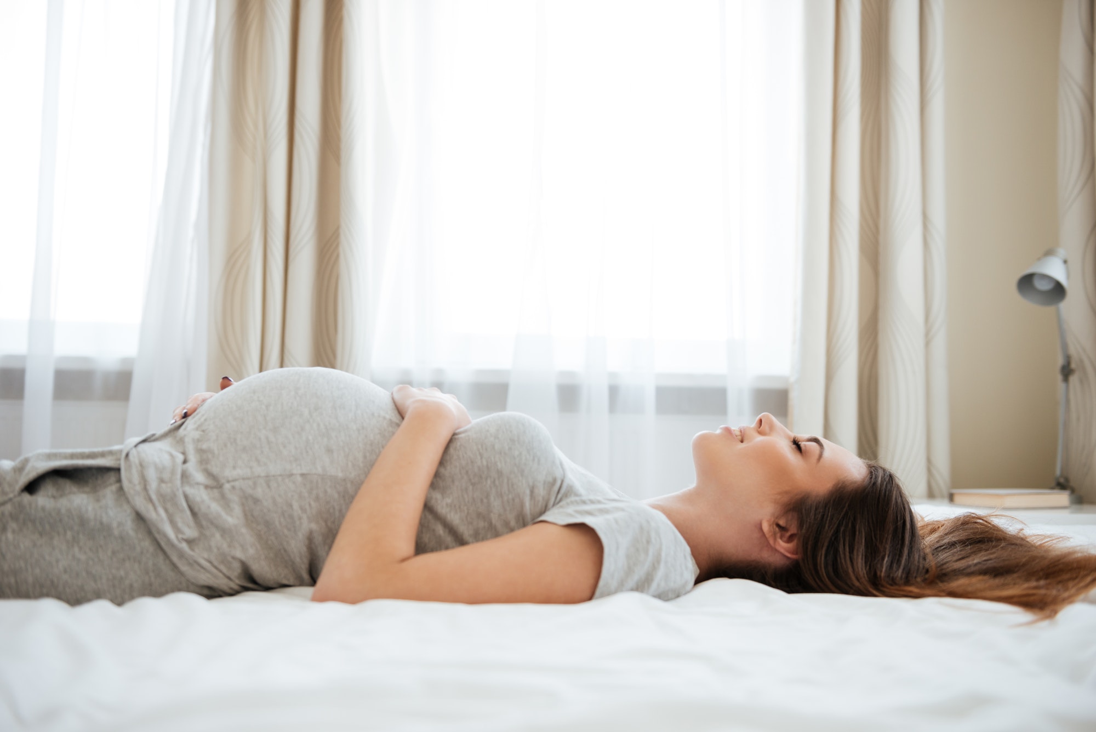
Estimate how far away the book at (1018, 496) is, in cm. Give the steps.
Edges: (950, 498), (1071, 498)
Actual size ≈ 30.4 cm
Size in pixels = 1071 - 950 = 121 px
Focal length ≈ 720 px
Distance from the camera = focal length × actual size / size in pixels = 720 × 30.4 / 121 = 180.9 cm
